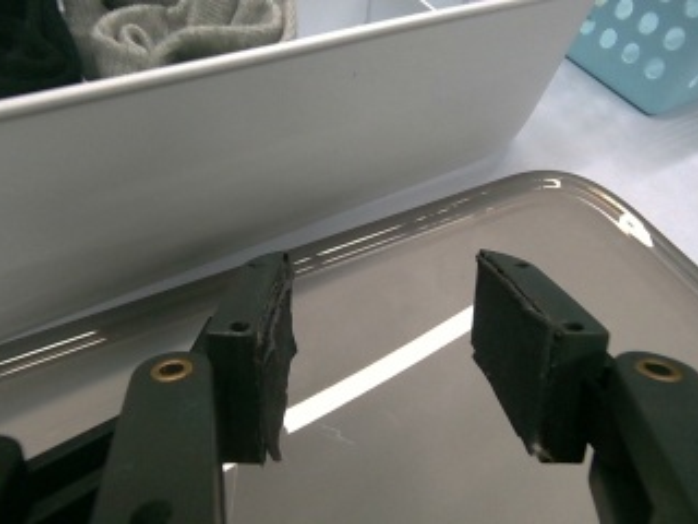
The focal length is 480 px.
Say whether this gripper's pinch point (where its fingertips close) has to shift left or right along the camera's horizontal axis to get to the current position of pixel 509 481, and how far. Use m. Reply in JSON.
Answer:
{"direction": "right", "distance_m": 0.038}

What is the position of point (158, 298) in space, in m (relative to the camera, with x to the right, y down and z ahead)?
(-0.060, 0.011, 0.148)

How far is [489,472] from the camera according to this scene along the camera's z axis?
13.2cm

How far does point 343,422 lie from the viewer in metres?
0.14

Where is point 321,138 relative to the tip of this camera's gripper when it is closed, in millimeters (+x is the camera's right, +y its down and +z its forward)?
(-15, -38, 26)

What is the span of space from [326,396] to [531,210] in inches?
4.56

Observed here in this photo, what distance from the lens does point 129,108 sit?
0.317 ft

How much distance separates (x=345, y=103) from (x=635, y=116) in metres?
0.20

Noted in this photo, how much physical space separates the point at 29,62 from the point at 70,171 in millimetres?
25

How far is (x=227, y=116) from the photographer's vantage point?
0.11 metres

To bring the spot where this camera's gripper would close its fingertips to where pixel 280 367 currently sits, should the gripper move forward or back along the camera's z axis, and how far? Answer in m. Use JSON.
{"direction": "back", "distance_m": 0.027}

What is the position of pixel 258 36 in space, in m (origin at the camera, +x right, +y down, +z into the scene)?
(-0.023, -0.057, 0.119)

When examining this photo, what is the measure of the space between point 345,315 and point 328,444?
0.137ft

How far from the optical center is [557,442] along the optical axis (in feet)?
0.25

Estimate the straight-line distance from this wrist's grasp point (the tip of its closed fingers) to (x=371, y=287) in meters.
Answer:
0.05

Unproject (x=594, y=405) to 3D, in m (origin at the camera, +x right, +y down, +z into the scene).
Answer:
(0.037, 0.021, 0.072)

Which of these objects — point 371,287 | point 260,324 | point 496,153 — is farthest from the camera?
point 496,153

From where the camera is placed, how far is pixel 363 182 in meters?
0.17

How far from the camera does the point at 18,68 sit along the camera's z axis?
10.0 cm

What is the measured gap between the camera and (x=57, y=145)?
94 mm

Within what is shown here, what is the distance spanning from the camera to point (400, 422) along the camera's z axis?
0.14 metres

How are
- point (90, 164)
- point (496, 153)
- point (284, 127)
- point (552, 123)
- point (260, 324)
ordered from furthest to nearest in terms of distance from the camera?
1. point (552, 123)
2. point (496, 153)
3. point (284, 127)
4. point (90, 164)
5. point (260, 324)

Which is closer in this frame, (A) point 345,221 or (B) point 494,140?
(A) point 345,221

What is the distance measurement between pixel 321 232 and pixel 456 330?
0.06 meters

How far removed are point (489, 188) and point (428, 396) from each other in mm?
95

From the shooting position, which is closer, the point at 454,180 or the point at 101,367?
the point at 101,367

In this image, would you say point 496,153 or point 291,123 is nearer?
point 291,123
